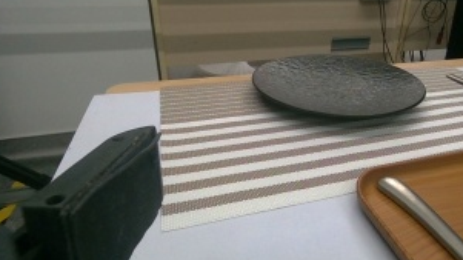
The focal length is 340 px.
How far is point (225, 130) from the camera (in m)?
0.332
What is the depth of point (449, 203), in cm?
23.8
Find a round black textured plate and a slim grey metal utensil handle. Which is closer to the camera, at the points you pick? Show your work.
Round black textured plate: at (349, 86), depth ~ 42.9 cm
Slim grey metal utensil handle: at (397, 191), depth ~ 24.0 cm
Compare the depths: 24.0 < 42.9
Closer to the camera: slim grey metal utensil handle
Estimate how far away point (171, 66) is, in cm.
143.9
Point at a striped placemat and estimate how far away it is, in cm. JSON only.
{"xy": [257, 157], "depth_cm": 29.0}
